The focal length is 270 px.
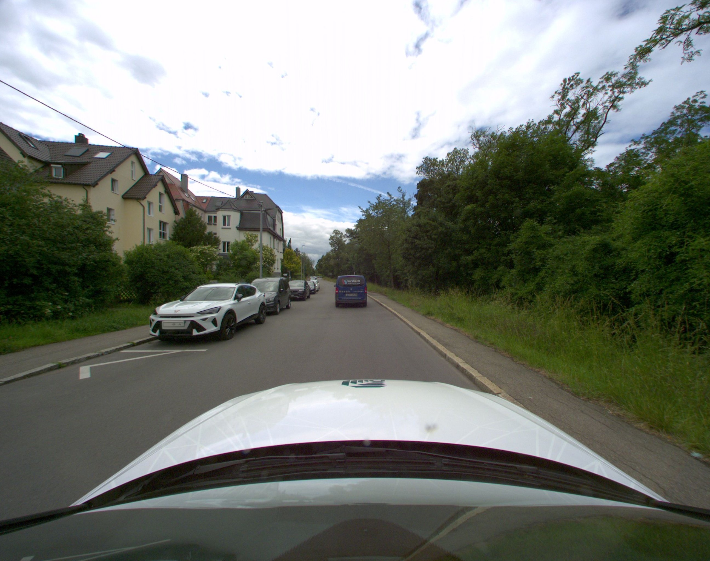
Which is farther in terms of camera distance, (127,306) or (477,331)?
(127,306)

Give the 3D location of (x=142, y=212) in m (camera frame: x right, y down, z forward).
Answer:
(-22.08, -6.64, 26.95)

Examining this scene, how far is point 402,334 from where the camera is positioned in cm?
668

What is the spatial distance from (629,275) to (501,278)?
920cm

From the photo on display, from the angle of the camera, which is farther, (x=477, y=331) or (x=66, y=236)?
(x=66, y=236)

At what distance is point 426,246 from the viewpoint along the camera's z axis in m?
20.0

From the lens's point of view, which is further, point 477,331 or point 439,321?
point 439,321

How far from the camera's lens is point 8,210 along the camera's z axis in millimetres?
6969

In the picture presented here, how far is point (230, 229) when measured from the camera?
40.1 metres

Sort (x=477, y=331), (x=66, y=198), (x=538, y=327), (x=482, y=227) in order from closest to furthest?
1. (x=538, y=327)
2. (x=477, y=331)
3. (x=66, y=198)
4. (x=482, y=227)

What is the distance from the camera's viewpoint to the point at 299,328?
7169mm

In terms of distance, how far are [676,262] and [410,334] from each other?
499 centimetres

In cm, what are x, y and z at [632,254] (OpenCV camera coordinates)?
(589, -52, 575)

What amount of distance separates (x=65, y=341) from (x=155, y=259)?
923cm

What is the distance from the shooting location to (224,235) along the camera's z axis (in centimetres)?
3997

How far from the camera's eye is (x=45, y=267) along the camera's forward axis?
8239mm

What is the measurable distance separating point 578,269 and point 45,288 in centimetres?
1554

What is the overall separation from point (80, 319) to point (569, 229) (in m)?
19.4

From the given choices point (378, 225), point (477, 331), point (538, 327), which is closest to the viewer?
point (538, 327)

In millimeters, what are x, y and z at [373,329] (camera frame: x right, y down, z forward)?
(367, 1383, 7299)

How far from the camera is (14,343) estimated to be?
4.45m

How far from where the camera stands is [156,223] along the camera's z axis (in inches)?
1150

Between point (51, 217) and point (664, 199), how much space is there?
15.0 meters
